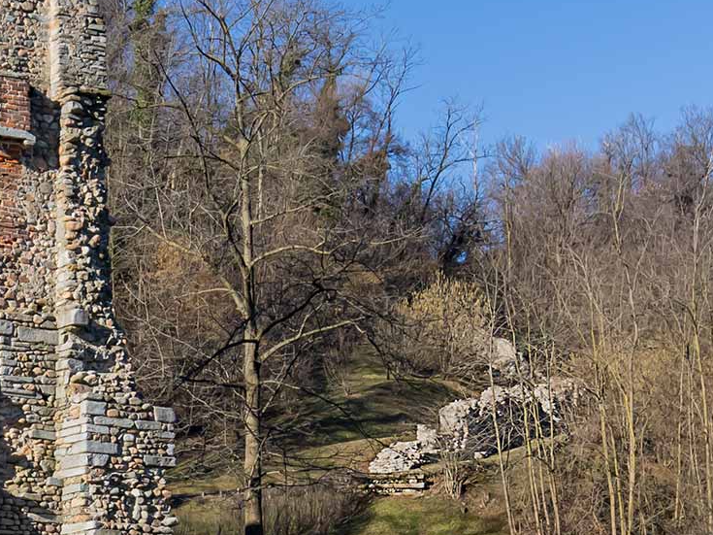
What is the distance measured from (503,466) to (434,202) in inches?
1092

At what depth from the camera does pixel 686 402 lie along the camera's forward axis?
125 ft

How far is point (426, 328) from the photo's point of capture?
4591cm

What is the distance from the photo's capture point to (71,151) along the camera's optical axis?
20.3 meters

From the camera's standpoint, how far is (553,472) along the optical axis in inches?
1586

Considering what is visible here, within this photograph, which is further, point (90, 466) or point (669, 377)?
point (669, 377)

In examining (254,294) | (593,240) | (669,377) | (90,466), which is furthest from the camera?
(593,240)

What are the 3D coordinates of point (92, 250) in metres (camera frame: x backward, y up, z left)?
(-20.15, 0.22, 3.50)

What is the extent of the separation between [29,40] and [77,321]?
3966 mm

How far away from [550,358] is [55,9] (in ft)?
79.6

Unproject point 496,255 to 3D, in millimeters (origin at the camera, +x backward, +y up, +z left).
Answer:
(-62971, 477, -5741)

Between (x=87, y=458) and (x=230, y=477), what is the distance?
21.9 m

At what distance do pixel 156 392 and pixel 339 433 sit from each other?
15.7m

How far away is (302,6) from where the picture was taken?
35.8m

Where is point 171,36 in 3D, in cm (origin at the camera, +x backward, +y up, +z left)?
(-4415, 669, 537)

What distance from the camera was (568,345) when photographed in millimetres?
46672

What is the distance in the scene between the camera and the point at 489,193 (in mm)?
74974

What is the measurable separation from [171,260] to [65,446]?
26.6 metres

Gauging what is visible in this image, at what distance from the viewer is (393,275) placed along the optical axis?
175 feet

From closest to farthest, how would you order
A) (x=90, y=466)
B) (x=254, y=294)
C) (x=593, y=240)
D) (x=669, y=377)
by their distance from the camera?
(x=90, y=466) < (x=254, y=294) < (x=669, y=377) < (x=593, y=240)

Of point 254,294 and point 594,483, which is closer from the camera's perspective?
point 254,294

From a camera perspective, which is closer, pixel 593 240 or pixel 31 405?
pixel 31 405

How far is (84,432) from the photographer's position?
19114 mm
